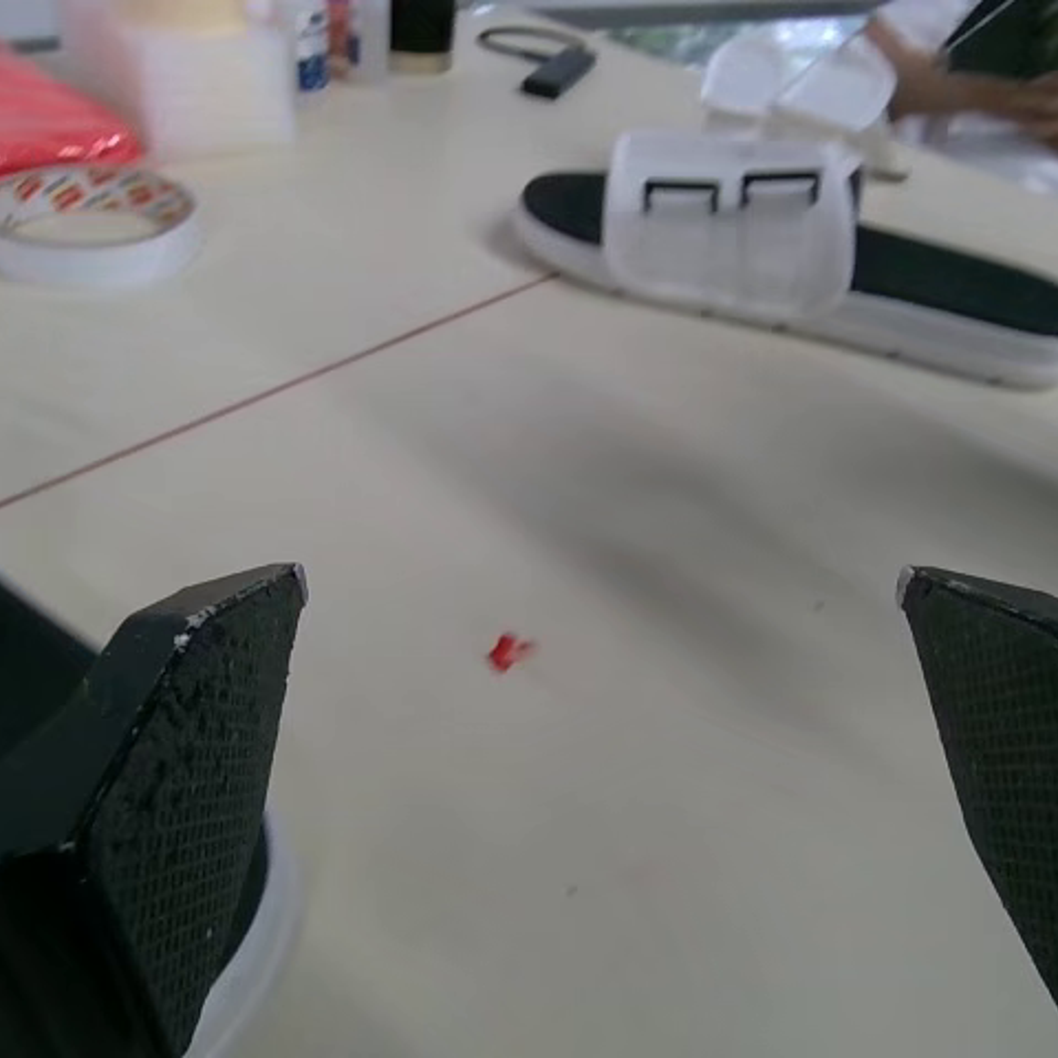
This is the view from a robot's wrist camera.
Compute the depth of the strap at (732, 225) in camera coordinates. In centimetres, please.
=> Depth: 36.3 cm.
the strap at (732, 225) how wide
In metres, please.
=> Approximately 0.072 m.
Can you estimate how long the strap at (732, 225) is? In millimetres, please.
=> I'd say 103 mm.
